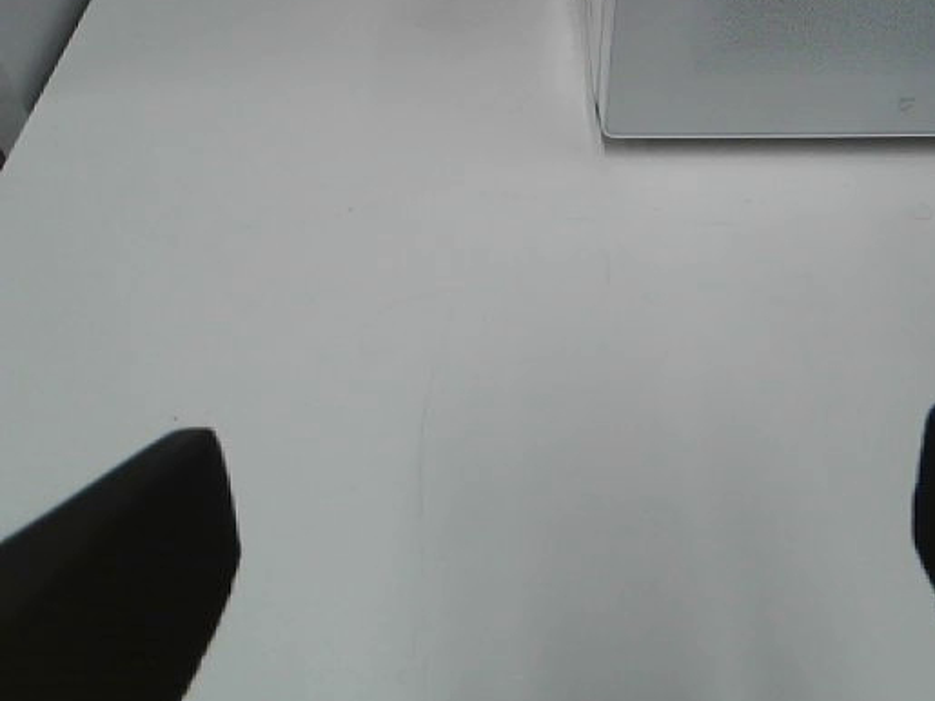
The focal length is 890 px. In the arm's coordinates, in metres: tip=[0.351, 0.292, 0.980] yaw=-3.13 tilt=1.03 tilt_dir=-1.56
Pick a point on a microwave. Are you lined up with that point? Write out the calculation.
Microwave: at (872, 29)
Going straight down, the gripper lands: below the picture
Error right in the picture ~ 0.163 m
Error up in the picture ~ 0.358 m
Picture right, in the arm's axes = (cos(yaw), sin(yaw)) = (cos(-3.13), sin(-3.13)) = (-1.000, -0.012)
Picture up, in the arm's axes = (-sin(yaw), cos(yaw)) = (0.012, -1.000)
Move = error right * picture right + error up * picture up = 0.163 * (-1.000, -0.012) + 0.358 * (0.012, -1.000) = (-0.159, -0.360) m
New position = tip + move = (0.351, 0.292) + (-0.159, -0.360) = (0.192, -0.068) m
Length of the move = sqrt((-0.159)**2 + (-0.360)**2) = 0.394 m
Lined up (within 0.02 m)? 0.394 >= 0.02, so no
